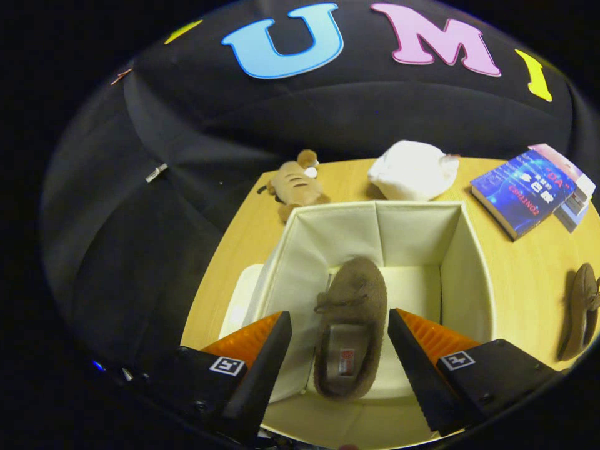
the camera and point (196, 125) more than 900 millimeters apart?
No
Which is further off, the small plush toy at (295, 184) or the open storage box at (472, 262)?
The small plush toy
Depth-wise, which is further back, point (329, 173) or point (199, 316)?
Point (329, 173)
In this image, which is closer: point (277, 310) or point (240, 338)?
Point (240, 338)
